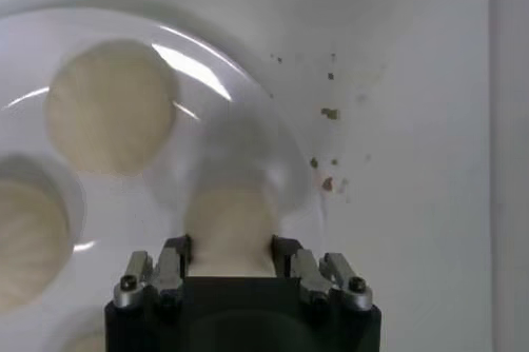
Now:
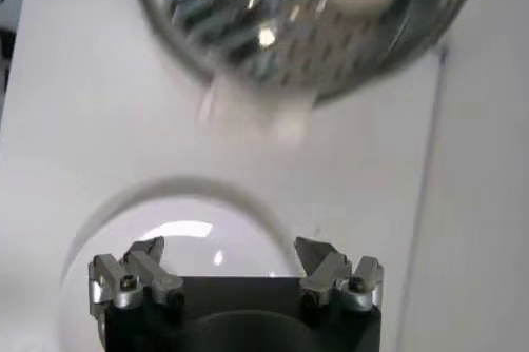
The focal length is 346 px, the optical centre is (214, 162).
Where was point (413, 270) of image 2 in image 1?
[500, 135]
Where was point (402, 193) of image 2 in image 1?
[460, 6]
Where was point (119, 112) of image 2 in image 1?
out of view
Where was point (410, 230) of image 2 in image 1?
[483, 68]
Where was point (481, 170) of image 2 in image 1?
out of view
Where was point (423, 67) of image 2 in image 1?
out of view
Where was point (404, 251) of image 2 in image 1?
[478, 106]
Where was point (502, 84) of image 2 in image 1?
out of view
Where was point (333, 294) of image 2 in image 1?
on the gripper
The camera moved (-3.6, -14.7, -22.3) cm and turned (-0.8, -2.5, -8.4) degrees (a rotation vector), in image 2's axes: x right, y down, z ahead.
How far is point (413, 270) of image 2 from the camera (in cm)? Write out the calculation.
In image 1: (500, 135)
Lens distortion: small
Without the rotation = (500, 135) rotated by (0.8, 2.5, 8.4) degrees = (528, 174)
Parallax in x = 528 - 413 = 115 px
Pixels from centre = 528 - 214 = 314 px
Depth = (focal length * move right - pixels from centre * move ahead) / parallax = (346 * (-3.6) - 314 * (-22.3)) / 115 = (-1245.6 - (-7002.2)) / 115 = 5756.6 / 115 = 50.1 cm
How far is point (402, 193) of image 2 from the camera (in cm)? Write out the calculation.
In image 1: (460, 6)
Lens distortion: small
Without the rotation = (460, 6) rotated by (0.8, 2.5, 8.4) degrees = (507, 35)
Parallax in y = 35 - 193 = -158 px
Pixels from centre = 35 - 162 = -127 px
Depth = (focal length * move down - pixels from centre * move ahead) / parallax = (346 * (-14.7) - (-127) * (-22.3)) / (-158) = (-5086.2 - 2832.1) / (-158) = -7918.3 / (-158) = 50.1 cm
